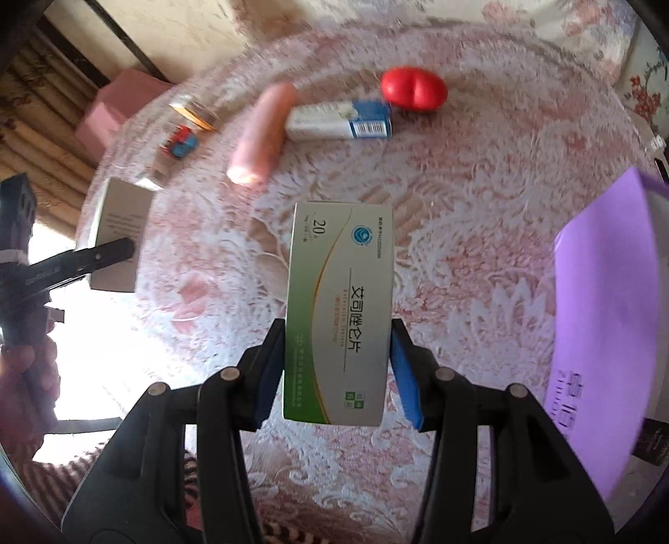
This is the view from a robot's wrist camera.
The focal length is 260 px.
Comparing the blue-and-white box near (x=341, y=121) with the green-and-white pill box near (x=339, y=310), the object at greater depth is the blue-and-white box.
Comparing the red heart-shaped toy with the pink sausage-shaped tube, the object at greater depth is the pink sausage-shaped tube.
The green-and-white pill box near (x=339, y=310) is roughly 1.8 in across.
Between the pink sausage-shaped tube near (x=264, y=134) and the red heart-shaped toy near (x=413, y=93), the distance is 6.6 in.
